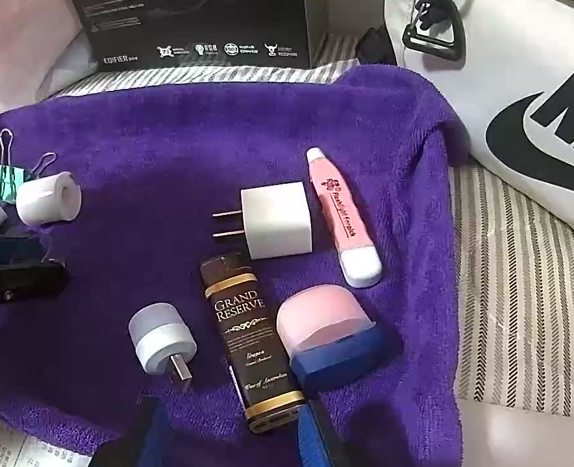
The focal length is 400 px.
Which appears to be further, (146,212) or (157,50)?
(157,50)

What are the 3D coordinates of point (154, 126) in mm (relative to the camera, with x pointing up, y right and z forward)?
(74, -85, 250)

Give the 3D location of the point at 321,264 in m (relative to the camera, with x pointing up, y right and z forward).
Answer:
(-0.014, 0.016, 0.181)

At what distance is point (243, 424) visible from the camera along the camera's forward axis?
137 mm

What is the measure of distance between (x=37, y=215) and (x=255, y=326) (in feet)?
0.495

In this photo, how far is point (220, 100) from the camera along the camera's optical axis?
0.235 meters

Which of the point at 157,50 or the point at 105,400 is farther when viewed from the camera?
the point at 157,50

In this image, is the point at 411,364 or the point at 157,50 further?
the point at 157,50

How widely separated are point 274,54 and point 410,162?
175 mm

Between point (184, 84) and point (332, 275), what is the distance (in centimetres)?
15.6

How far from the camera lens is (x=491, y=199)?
8.30 inches

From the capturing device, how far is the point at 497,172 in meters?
0.212

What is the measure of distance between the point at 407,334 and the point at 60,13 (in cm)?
38.8

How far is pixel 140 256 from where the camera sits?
193mm

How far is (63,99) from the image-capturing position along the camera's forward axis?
0.257 m

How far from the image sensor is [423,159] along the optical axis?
18.9cm

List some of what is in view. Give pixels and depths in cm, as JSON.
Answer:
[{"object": "brown bottle", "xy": [252, 341], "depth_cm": 14.9}, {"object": "white charger", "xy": [278, 221], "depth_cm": 16.8}, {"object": "white round plug", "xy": [161, 341], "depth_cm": 13.8}, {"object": "pink-and-blue case", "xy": [326, 338], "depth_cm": 13.9}, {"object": "pink tube", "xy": [339, 217], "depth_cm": 18.4}]

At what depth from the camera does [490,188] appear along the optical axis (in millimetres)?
217
